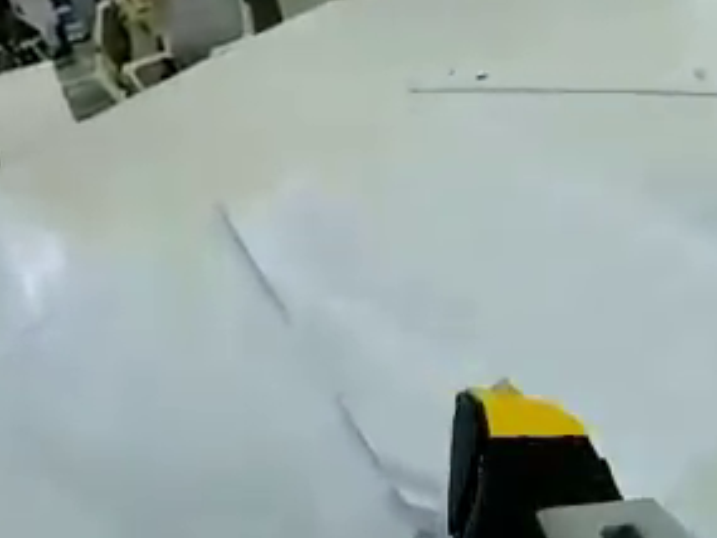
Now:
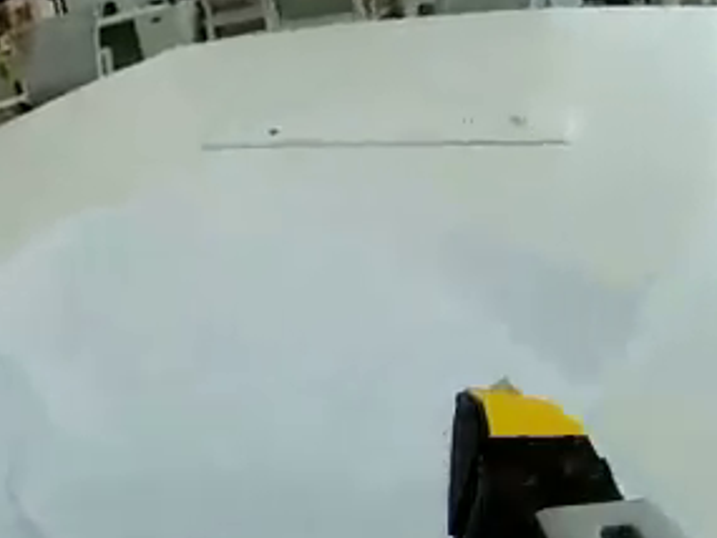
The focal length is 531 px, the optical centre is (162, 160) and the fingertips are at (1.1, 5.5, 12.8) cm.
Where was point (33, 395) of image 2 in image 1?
[335, 340]
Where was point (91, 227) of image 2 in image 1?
[332, 171]
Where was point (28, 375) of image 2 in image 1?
[322, 320]
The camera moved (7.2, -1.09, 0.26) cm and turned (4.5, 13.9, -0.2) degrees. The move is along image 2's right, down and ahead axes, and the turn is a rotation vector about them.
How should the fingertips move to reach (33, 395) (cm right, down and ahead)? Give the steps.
Match in image 1: (335, 340)
Lens distortion: too large to triangulate
Depth ≈ 19.9 cm
Right of the camera ≈ -5.3 cm
Down from the camera ≈ 9.7 cm
From the fingertips = (right, down, depth) - fingertips = (-5.3, 9.7, 19.9) - (1.1, 5.5, 12.8) = (-6.4, 4.2, 7.1) cm
Between the fingers? no
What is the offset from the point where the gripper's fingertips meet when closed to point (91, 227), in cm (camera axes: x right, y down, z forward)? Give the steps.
Match in image 1: (332, 171)
Lens distortion: small
With the camera's turn undone = (332, 171) rotated by (-4.5, -13.9, 0.2) degrees = (198, 212)
Disparity in x = 198 - 91 = 107 px
Pixels from centre = 198 - 162 = 36 px
Depth = (focal length * move right - pixels from centre * move ahead) / disparity = (531 * 7.2 - 36 * 0.26) / 107 = (3823.2 - 9.36) / 107 = 3813.84 / 107 = 35.6 cm
Right of the camera = (x - centre x) * depth / focal length = (91 - 162) * 35.6 / 531 = -4.8 cm
Down from the camera = (y - centre y) * depth / focal length = (227 - 160) * 35.6 / 531 = 4.5 cm
From the fingertips = (right, down, depth) - fingertips = (-4.8, 4.5, 35.6) - (1.1, 5.5, 12.8) = (-5.9, -1.0, 22.8) cm
Between the fingers? no
